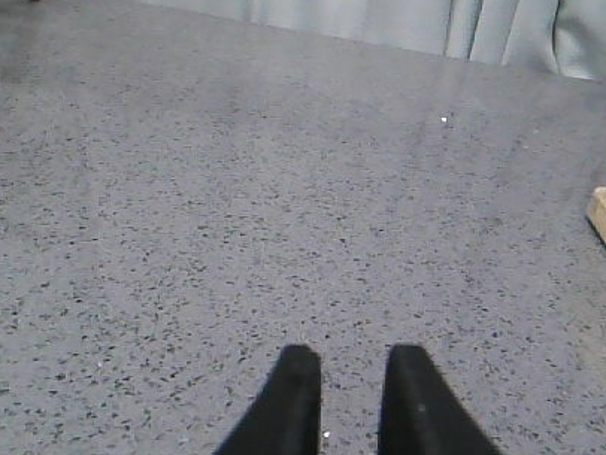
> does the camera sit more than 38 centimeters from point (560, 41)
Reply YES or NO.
YES
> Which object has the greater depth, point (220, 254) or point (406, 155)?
point (406, 155)
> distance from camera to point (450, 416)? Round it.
9 centimeters
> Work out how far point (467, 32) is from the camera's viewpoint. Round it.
72 centimeters
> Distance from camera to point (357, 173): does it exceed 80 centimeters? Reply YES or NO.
NO
